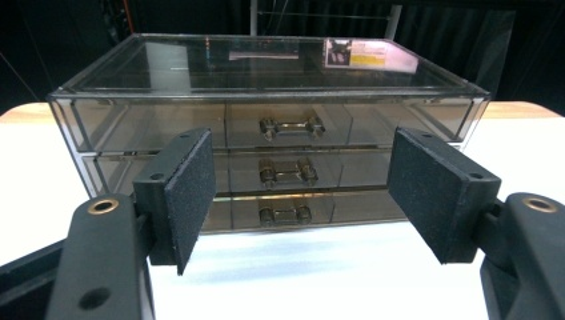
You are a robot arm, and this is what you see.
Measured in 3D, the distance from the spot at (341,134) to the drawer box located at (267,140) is 4.4 cm.
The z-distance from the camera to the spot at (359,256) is 19.5 cm.
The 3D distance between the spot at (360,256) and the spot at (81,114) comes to 18.3 cm.
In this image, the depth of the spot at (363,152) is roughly 18.0 cm.
